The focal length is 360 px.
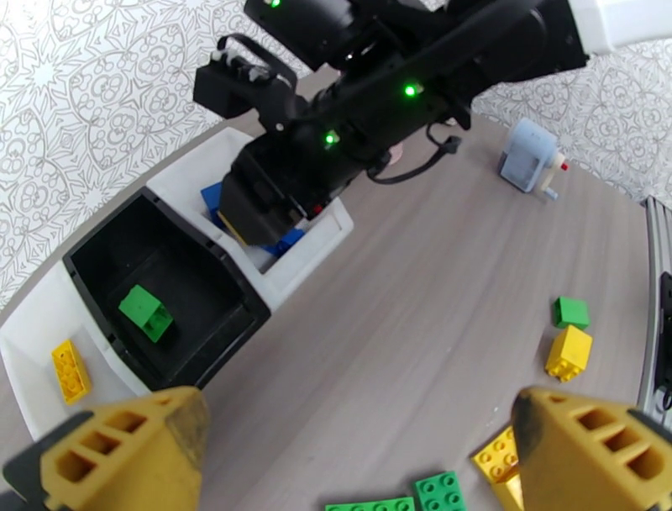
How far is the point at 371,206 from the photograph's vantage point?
0.408 metres

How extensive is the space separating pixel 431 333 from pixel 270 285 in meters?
0.149

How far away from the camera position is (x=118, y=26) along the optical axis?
296mm

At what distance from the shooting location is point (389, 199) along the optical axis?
0.416m

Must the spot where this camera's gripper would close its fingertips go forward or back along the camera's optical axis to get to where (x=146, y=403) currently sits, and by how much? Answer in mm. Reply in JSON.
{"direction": "back", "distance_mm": 19}

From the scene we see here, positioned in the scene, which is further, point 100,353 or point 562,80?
point 562,80

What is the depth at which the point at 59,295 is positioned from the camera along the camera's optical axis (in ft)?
0.803

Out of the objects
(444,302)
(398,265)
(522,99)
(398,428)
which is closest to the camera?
(398,428)

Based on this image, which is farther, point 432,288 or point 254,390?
point 432,288

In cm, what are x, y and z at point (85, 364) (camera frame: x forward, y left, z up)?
(25.4, 27.0, -12.1)

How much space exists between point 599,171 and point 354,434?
24.93 inches

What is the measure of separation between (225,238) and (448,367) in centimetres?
21.9

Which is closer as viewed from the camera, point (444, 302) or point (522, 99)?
point (444, 302)

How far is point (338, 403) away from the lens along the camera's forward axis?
0.265 m

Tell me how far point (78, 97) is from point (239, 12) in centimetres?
29.2

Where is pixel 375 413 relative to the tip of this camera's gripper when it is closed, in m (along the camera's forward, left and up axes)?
(0.170, -0.016, -0.088)

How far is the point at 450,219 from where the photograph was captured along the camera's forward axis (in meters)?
0.400

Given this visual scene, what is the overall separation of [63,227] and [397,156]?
497mm

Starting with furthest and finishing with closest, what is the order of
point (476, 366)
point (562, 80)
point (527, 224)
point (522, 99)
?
point (522, 99) > point (562, 80) > point (527, 224) > point (476, 366)

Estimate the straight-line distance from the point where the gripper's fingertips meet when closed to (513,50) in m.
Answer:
0.152

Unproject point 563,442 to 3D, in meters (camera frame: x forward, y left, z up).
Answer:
(0.061, -0.051, -0.048)

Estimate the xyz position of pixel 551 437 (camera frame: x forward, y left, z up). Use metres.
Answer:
(0.067, -0.051, -0.049)

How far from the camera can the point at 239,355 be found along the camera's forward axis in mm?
286

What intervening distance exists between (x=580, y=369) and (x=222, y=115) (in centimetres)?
36.9

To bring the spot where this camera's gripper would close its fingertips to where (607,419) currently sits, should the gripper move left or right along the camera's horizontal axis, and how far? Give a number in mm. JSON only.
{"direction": "right", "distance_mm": 63}

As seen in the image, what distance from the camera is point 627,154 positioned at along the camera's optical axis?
1.572 ft

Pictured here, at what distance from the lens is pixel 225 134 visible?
364mm
